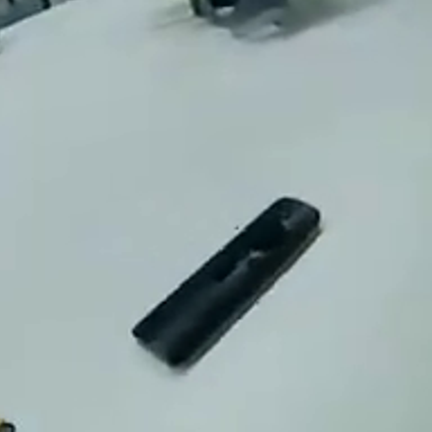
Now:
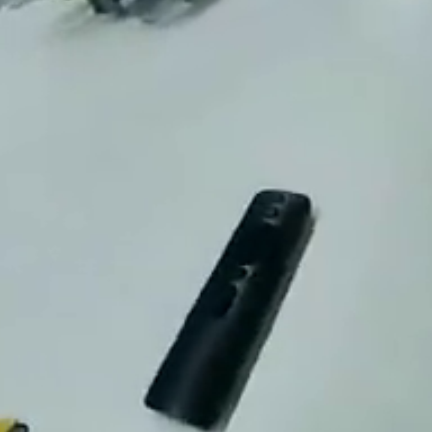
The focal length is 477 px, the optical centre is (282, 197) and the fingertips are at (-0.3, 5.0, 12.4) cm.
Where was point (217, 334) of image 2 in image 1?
[213, 295]
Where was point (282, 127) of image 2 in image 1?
[322, 149]
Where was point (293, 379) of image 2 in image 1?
[262, 347]
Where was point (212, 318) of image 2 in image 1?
[212, 280]
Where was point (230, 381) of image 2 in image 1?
[210, 334]
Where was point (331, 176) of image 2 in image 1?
[348, 198]
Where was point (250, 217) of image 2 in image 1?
[267, 214]
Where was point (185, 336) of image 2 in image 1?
[185, 288]
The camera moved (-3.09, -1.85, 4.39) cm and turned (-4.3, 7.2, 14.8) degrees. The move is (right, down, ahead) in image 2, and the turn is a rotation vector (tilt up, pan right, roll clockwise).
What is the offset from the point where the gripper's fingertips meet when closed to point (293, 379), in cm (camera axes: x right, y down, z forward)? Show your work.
In image 1: (262, 347)
Lens distortion: large, but it mostly cancels out here
Without the rotation = (262, 347) rotated by (4.3, -7.2, -14.8) degrees = (237, 318)
Disparity in y = 318 − 379 = -61 px
Pixels from centre = 318 − 197 = 121 px
Depth = (focal length × move down − pixels from centre × move ahead) / disparity = (477 × (-1.85) − 121 × 4.39) / (-61) = (-882.45 − 531.19) / (-61) = -1413.64 / (-61) = 23.2 cm
Right of the camera ≈ 0.5 cm
Down from the camera ≈ 9.3 cm
From the fingertips = (right, down, depth) − fingertips = (0.5, 9.3, 23.2) − (-0.3, 5.0, 12.4) = (0.8, 4.3, 10.8) cm
Would closing now pinch that exact spot? no
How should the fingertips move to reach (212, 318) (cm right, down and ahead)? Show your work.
In image 1: (212, 280)
Lens distortion: small
Without the rotation = (212, 280) rotated by (4.3, -7.2, -14.8) degrees = (171, 268)
Disparity in y = 268 − 318 = -50 px
Pixels from centre = 268 − 197 = 71 px
Depth = (focal length × move down − pixels from centre × move ahead) / disparity = (477 × (-1.85) − 71 × 4.39) / (-50) = (-882.45 − 311.69) / (-50) = -1194.14 / (-50) = 23.9 cm
Right of the camera ≈ -3.6 cm
Down from the camera ≈ 6.2 cm
From the fingertips = (right, down, depth) − fingertips = (-3.6, 6.2, 23.9) − (-0.3, 5.0, 12.4) = (-3.3, 1.2, 11.5) cm
Would closing now pinch that exact spot? no
